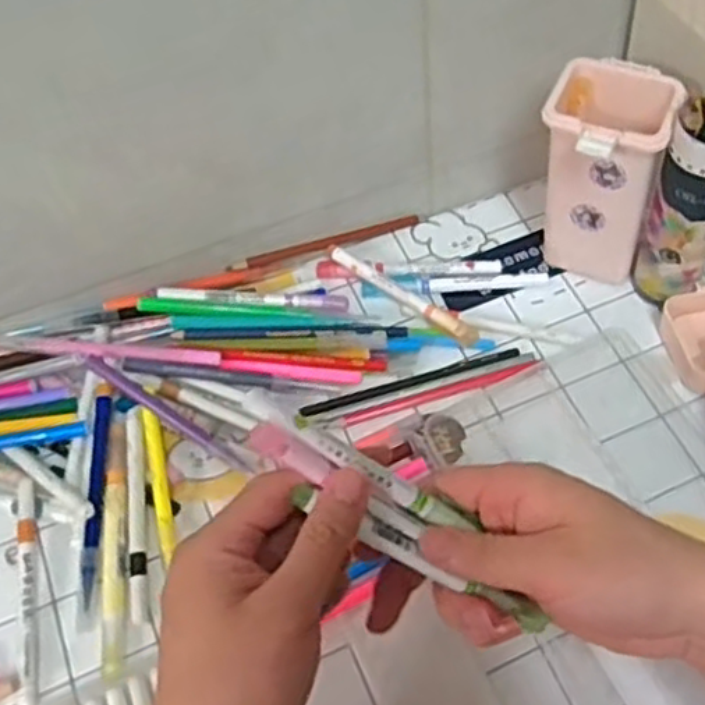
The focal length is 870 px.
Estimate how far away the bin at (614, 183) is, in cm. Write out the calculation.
Edge pixels: (627, 61), (561, 270)
True span ≈ 15.2 cm
Apparent span = √((627 − 561)² + (270 − 61)²) = 219 px
Depth = focal length × true span / apparent span = 870 × 15.2 / 219 = 60.4 cm
